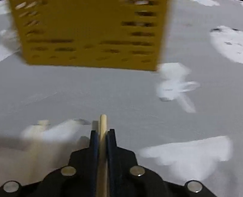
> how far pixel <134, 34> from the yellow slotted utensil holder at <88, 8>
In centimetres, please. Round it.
5
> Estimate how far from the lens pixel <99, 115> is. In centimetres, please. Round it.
16
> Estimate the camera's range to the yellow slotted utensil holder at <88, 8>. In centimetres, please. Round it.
14
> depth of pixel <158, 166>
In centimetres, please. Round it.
14
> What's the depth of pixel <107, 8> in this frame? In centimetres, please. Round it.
14
